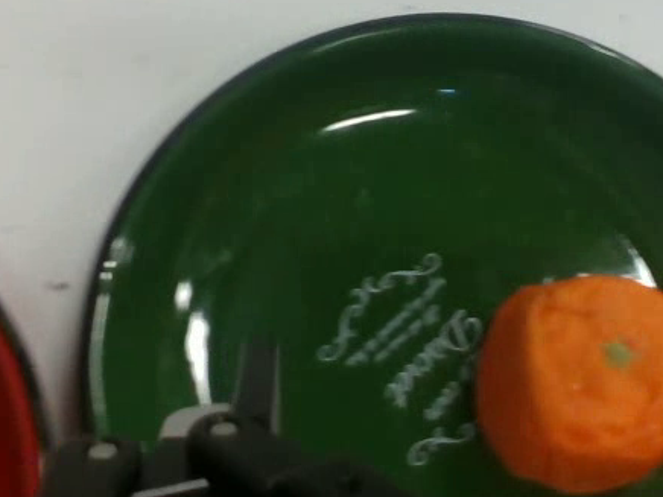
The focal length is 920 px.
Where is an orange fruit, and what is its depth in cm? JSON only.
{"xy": [584, 383], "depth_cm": 25.0}
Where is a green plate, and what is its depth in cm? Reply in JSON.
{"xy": [447, 169], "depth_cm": 32.5}
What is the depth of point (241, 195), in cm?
31.6
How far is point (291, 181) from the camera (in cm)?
32.2
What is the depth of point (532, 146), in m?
0.324
